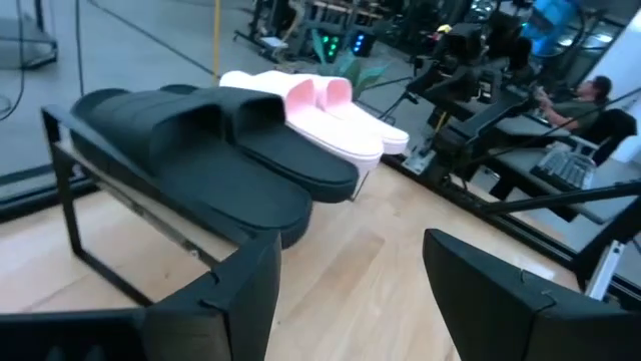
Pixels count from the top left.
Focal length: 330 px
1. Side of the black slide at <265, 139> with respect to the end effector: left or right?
Left
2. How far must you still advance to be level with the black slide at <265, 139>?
9.3 inches
